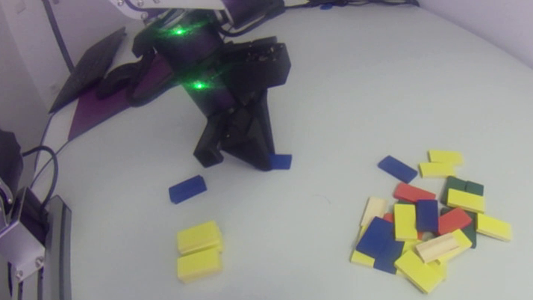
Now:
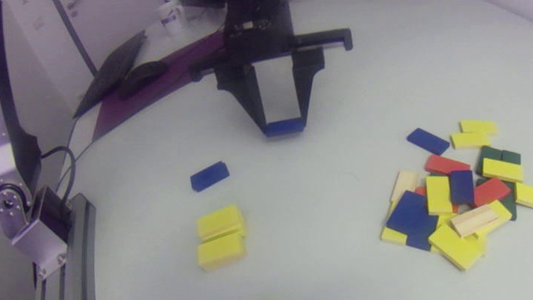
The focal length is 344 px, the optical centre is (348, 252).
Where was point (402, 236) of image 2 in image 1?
[370, 259]
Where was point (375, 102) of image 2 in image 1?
[349, 126]
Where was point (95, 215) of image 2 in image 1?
[72, 220]
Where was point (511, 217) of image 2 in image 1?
[471, 245]
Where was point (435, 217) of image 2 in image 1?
[401, 243]
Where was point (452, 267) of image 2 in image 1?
[415, 290]
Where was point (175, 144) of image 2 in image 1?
[152, 153]
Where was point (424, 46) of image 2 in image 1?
[399, 72]
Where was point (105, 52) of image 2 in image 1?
[83, 47]
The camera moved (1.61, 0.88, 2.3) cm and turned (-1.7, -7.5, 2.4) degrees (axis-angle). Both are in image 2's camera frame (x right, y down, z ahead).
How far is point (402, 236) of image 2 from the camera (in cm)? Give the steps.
Match in image 1: (370, 259)
Lens distortion: small
With the camera's turn undone = (370, 259) rotated by (1.7, 7.5, -2.4) degrees = (416, 247)
Disparity in x = 416 − 402 = 14 px
Pixels from centre = 416 − 348 = 68 px
Depth = (focal length × move right − pixels from centre × move ahead) / disparity = (344 × 1.61 − 68 × 2.3) / 14 = (553.84 − 156.4) / 14 = 397.44 / 14 = 28.4 cm
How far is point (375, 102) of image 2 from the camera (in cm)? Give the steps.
Match in image 1: (349, 126)
Lens distortion: too large to triangulate
Estimated depth ≈ 40.0 cm
